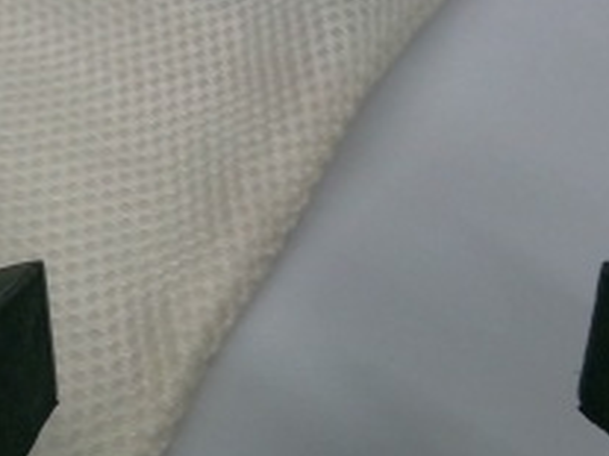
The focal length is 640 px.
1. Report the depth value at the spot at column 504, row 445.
13.2 cm from the camera.
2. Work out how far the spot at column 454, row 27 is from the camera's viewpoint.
I'd estimate 18.9 cm.
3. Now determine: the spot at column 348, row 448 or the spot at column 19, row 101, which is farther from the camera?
That's the spot at column 19, row 101.
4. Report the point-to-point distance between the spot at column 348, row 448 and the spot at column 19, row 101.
Best guess: 10.8 cm.
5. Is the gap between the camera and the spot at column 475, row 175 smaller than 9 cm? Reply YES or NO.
NO
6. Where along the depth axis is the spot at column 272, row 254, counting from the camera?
Its depth is about 14.0 cm.
